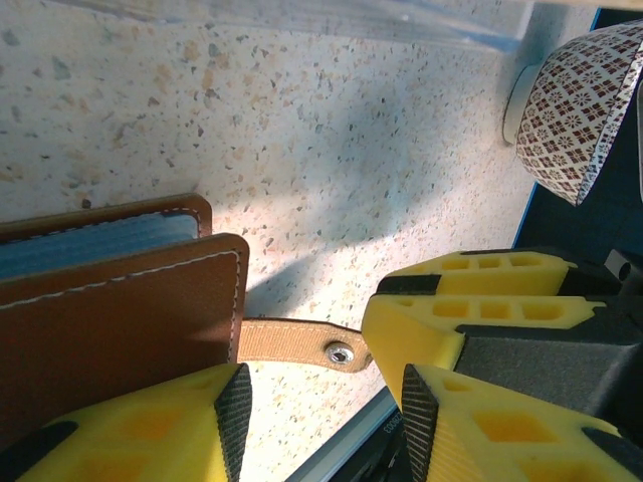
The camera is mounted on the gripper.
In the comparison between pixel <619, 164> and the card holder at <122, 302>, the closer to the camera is the card holder at <122, 302>.
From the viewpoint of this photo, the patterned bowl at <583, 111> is 22 centimetres away.
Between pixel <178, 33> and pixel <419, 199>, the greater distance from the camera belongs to pixel <419, 199>.
